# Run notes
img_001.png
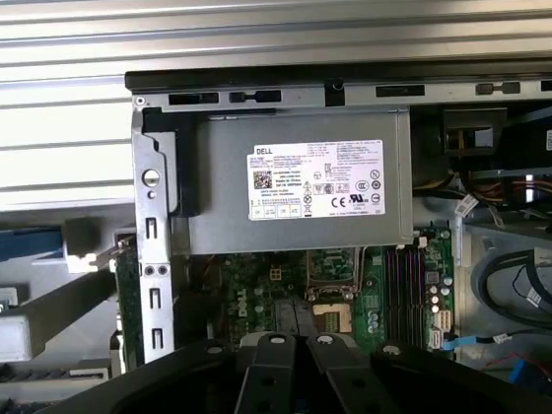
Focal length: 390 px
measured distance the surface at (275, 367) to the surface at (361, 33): 35.2cm
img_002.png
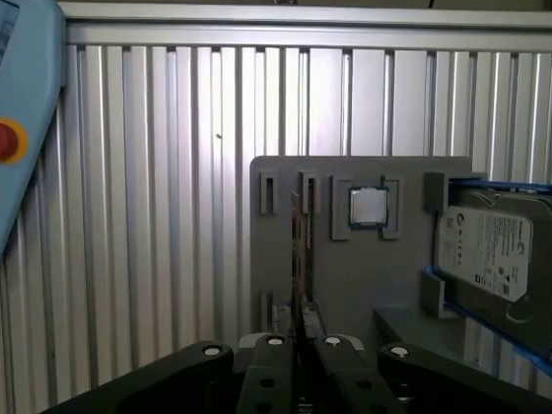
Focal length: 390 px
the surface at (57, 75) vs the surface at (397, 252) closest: The surface at (57, 75)
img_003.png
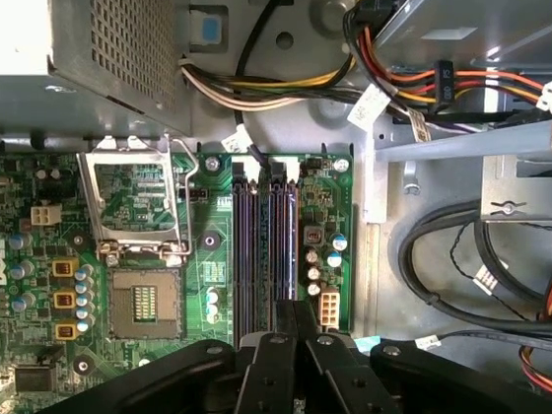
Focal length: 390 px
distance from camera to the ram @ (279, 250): 21.7cm
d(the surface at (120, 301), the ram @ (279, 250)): 9.6cm
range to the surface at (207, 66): 22.1cm
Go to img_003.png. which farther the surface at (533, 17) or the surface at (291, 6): The surface at (291, 6)
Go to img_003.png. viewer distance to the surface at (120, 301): 22.1cm
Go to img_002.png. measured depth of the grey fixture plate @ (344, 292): 36.5cm
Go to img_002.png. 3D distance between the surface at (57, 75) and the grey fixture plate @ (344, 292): 31.2cm
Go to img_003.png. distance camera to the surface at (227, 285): 22.5cm
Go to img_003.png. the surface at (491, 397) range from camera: 8.6cm
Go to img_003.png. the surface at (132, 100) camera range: 12.1cm
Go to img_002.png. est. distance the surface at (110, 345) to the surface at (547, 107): 47.0cm
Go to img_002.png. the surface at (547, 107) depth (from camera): 37.1cm
